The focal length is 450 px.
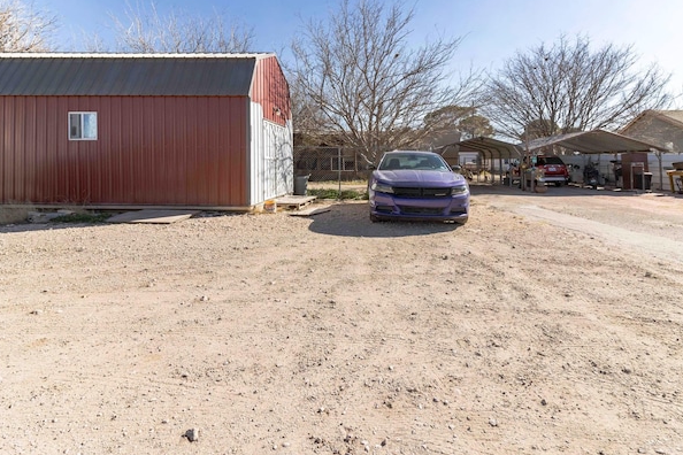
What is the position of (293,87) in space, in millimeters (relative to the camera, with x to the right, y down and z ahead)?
(-1834, -5382, 17217)

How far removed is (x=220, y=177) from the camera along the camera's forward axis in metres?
11.3

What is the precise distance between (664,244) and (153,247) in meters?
8.45

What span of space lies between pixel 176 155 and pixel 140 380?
9177 mm

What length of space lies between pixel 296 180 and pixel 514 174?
543 inches

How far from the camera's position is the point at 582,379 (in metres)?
3.00

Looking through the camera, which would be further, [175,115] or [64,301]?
[175,115]

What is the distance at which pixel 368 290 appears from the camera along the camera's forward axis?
5.03 metres

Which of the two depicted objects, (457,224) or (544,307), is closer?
(544,307)

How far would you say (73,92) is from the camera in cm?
1099

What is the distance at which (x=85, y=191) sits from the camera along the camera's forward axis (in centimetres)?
1137

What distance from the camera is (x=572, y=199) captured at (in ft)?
53.4

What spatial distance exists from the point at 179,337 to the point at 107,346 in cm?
53

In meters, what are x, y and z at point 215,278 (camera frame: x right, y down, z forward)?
(-1.53, 0.62, 5.47)

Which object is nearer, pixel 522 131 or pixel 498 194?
pixel 498 194

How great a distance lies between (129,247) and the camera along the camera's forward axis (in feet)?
23.6

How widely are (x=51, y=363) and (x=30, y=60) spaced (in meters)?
11.5

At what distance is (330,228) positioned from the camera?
30.2 ft

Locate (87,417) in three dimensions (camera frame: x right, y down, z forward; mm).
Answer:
(-1426, 1070, 2534)

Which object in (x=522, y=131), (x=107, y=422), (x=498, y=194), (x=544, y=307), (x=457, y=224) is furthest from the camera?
(x=522, y=131)

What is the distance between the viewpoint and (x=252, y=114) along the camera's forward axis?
11287 mm

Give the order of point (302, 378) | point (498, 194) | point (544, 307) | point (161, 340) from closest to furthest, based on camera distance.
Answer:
point (302, 378)
point (161, 340)
point (544, 307)
point (498, 194)

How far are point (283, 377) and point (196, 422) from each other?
0.67 meters
